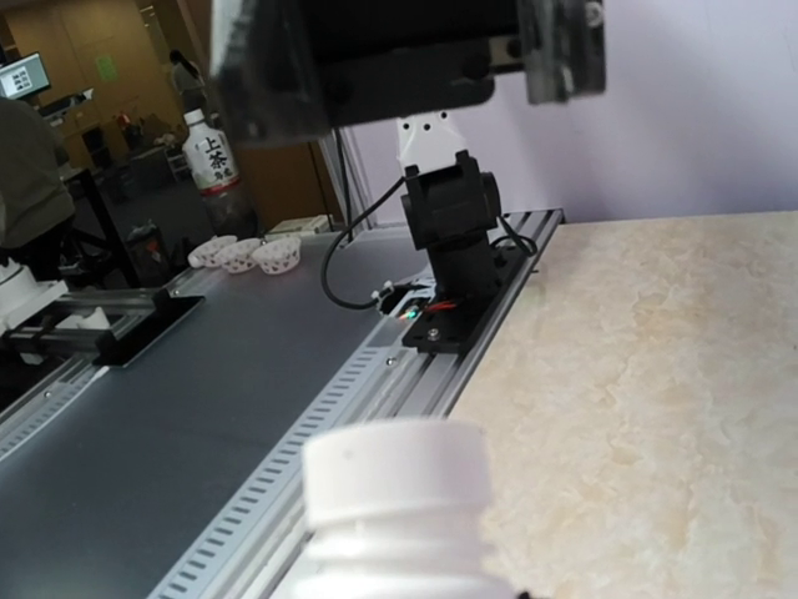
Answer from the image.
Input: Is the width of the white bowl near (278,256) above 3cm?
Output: yes
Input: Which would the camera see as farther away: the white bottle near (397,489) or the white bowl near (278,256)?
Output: the white bowl
